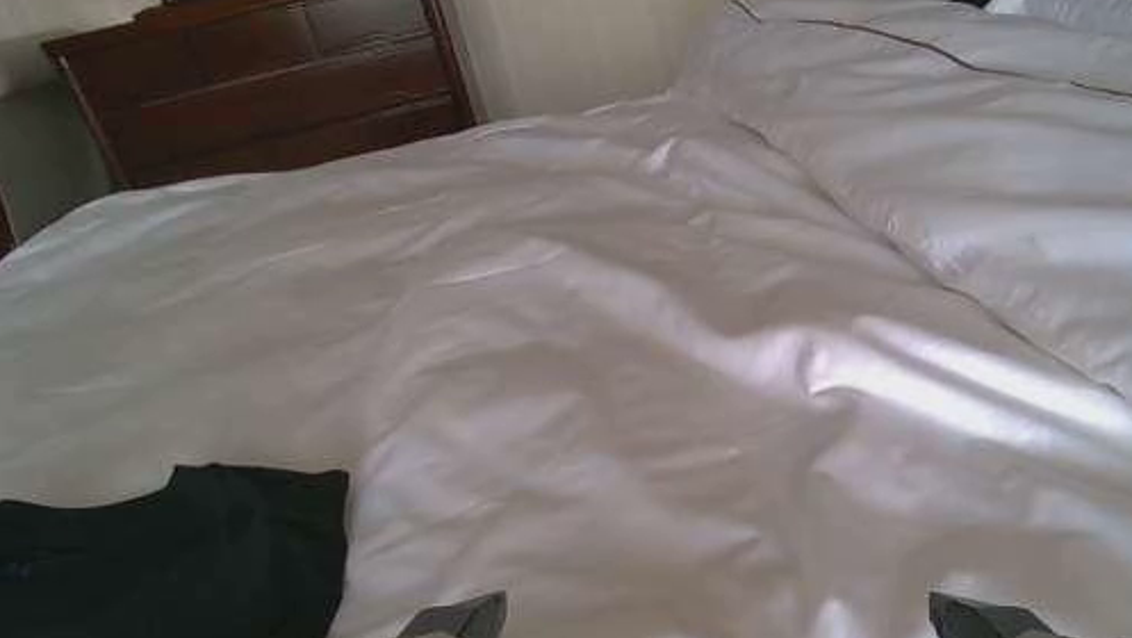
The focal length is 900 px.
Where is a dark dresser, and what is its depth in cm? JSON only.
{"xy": [281, 74], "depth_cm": 275.1}
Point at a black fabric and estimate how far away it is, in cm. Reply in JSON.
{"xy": [133, 632], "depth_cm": 48.2}
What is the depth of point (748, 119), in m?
1.086
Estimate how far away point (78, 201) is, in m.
2.908
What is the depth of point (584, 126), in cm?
140.4
